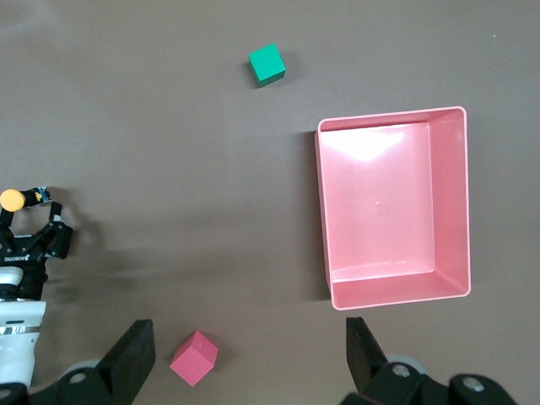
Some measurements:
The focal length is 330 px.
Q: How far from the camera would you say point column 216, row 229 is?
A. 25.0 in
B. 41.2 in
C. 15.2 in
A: A
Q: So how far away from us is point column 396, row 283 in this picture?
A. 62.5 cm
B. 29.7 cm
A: A
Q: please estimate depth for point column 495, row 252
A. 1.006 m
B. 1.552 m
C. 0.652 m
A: C
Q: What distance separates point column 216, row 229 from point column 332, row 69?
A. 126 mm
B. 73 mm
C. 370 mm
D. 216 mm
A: C
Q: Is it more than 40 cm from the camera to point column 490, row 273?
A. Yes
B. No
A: A
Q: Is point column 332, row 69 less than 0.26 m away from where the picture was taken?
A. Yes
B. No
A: B
